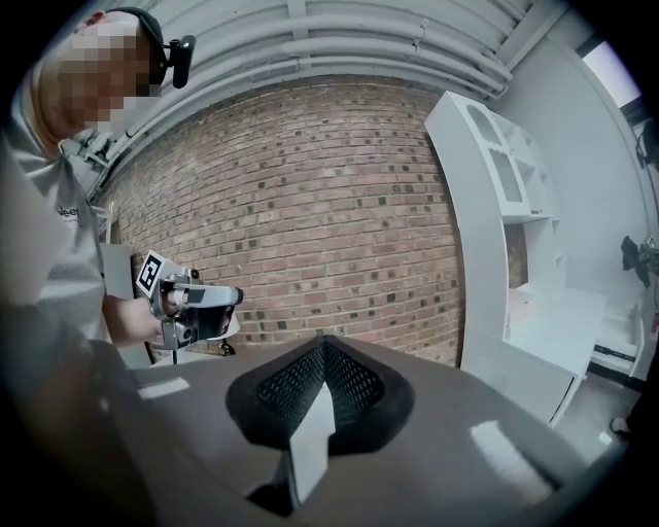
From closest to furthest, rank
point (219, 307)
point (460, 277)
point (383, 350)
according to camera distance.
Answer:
point (383, 350), point (219, 307), point (460, 277)

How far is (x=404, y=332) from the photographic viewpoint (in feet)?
2.317

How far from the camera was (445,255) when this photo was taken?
70.4cm

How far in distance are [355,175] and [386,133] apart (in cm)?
36.1

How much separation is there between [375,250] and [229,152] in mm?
997

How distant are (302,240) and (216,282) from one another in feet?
1.673

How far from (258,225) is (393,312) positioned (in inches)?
30.71

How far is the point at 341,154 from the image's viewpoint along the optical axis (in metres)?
0.708

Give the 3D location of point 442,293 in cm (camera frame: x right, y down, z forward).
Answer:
(59.4, 17.1, 70.4)

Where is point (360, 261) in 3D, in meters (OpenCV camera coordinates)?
(0.146, 0.003, 0.707)

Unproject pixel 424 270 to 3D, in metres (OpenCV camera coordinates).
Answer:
(0.477, 0.044, 0.705)

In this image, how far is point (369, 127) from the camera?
70.8 cm

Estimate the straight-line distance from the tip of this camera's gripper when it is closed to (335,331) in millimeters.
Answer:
666

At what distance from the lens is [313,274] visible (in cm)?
70.8

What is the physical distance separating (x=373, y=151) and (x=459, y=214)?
54.4cm

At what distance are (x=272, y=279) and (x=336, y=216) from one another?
0.421m

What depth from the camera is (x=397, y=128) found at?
0.707 metres

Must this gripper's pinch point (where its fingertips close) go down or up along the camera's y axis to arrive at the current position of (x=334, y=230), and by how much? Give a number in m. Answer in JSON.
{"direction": "up", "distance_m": 0.198}

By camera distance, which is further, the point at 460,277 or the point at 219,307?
the point at 460,277

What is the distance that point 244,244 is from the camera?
71.0 cm

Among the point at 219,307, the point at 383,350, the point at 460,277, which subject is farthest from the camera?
the point at 460,277

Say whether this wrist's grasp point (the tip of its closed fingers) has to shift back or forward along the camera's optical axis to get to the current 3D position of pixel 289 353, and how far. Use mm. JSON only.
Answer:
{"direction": "back", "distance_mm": 28}

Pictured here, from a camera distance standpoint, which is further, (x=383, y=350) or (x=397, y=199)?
(x=397, y=199)

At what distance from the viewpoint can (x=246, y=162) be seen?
711 mm

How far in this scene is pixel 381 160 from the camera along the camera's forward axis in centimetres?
70.7

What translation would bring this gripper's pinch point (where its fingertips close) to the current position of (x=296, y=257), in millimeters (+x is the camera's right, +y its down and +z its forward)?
(-146, -69, 602)
